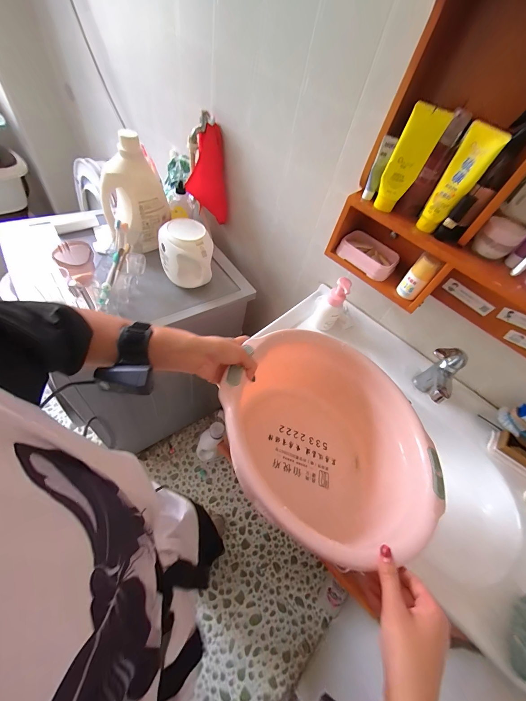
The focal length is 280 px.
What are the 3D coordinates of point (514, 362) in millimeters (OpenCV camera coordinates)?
(597, 28, 664)

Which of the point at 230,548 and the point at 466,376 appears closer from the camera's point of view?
the point at 466,376

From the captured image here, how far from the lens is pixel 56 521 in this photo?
18.6 cm

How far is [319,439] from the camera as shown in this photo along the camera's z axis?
22.35 inches

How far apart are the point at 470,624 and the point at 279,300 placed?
926 mm

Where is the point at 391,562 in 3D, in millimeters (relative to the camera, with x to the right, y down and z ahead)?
(145, 239, 314)

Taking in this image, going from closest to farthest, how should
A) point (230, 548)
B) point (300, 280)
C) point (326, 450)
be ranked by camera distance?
1. point (326, 450)
2. point (300, 280)
3. point (230, 548)

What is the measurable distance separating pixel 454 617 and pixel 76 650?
2.163ft

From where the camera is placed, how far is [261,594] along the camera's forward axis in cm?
109.6

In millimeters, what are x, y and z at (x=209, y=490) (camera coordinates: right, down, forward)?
(-246, 641, 1281)

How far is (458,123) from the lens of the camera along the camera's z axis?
453 mm

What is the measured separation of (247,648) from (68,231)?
1.559 meters

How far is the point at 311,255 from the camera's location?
95.6cm

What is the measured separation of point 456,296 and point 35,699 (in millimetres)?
793

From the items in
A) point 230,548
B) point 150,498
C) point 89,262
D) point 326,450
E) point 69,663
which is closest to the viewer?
point 69,663

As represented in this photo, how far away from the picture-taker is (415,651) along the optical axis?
0.830ft

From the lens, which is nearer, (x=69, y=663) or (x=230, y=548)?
(x=69, y=663)

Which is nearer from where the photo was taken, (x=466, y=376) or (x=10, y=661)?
(x=10, y=661)

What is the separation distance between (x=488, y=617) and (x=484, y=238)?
26.38 inches

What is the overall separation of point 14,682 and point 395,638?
0.296 m

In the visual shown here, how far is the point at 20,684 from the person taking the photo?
0.147 metres

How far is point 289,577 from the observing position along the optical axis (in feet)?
3.731

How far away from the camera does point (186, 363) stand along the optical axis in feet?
1.222
